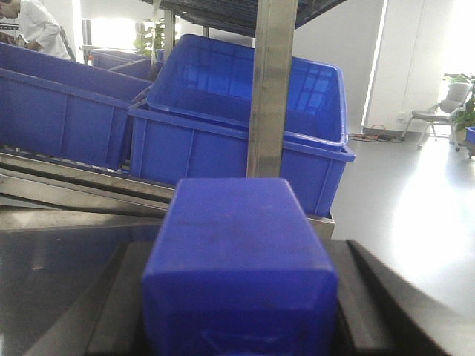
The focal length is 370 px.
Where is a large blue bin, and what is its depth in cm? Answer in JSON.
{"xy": [240, 281], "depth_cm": 7.1}
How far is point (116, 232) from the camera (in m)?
0.68
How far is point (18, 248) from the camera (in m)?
0.60
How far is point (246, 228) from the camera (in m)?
0.09
